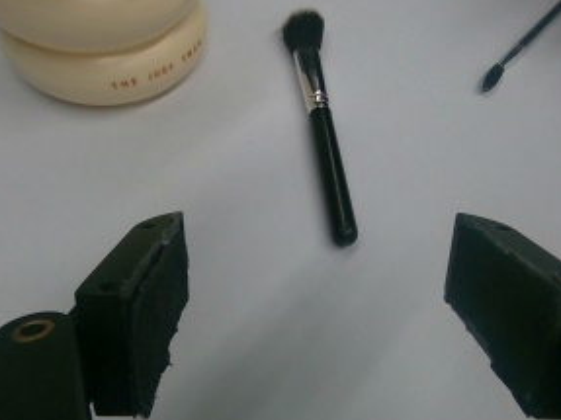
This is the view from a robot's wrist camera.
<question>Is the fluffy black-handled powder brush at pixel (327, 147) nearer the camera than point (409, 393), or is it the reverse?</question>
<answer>point (409, 393)</answer>
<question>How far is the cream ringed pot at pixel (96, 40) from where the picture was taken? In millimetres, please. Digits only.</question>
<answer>176</answer>
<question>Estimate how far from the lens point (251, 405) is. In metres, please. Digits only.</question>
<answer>0.157</answer>
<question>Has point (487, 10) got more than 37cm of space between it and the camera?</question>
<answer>No</answer>
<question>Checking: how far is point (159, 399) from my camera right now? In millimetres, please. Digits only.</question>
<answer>154</answer>
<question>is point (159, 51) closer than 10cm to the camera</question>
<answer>No</answer>
